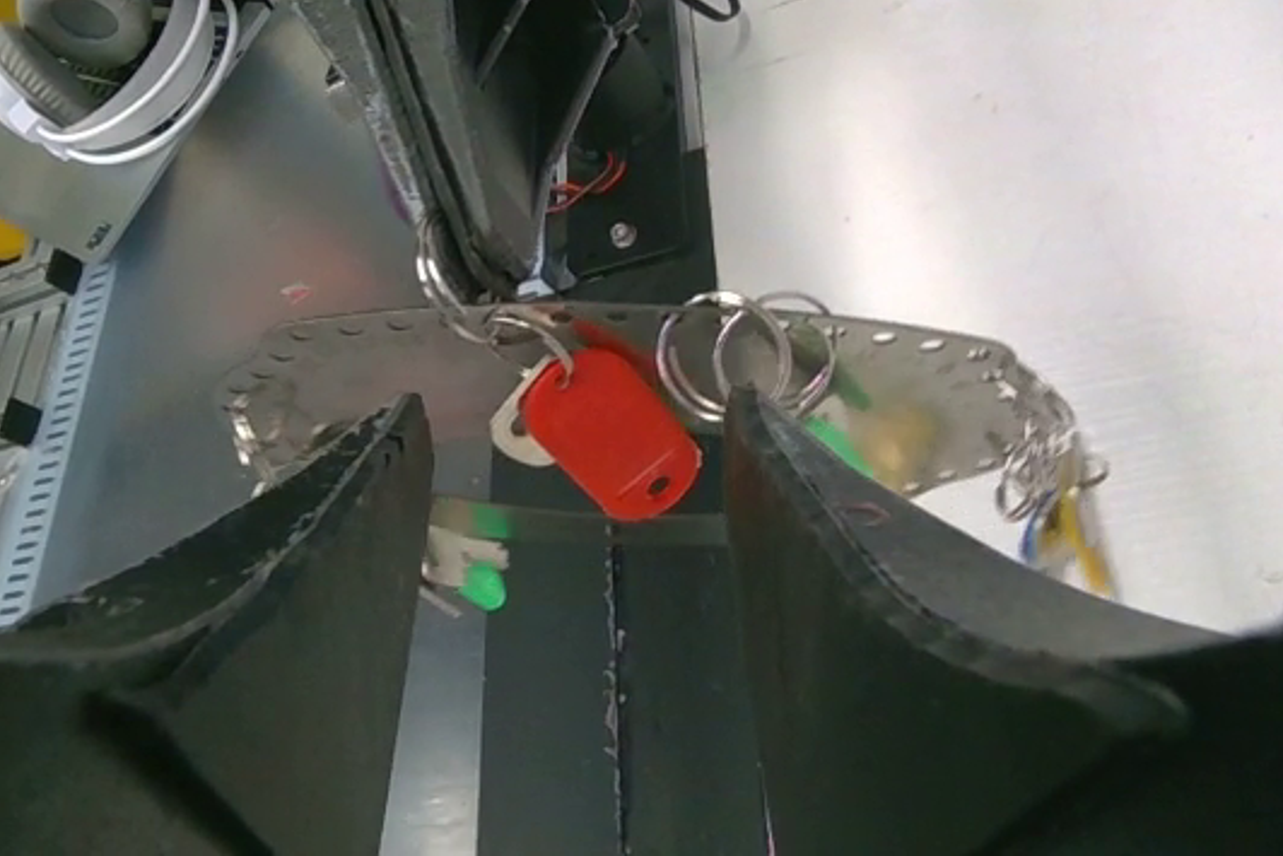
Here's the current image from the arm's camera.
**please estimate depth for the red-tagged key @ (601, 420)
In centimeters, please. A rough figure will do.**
18 cm.

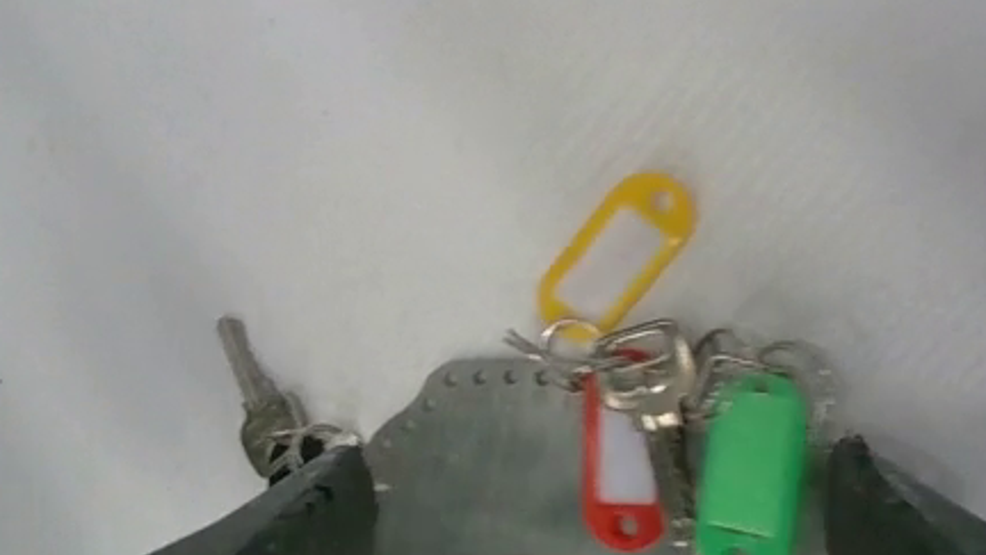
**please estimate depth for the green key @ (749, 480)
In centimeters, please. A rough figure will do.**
23 cm.

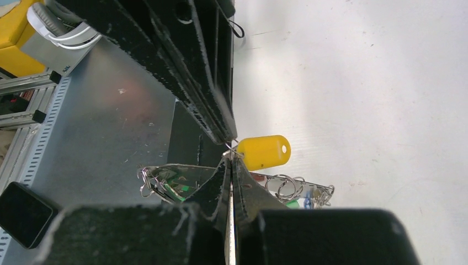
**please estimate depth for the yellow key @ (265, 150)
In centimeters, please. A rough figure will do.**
18 cm.

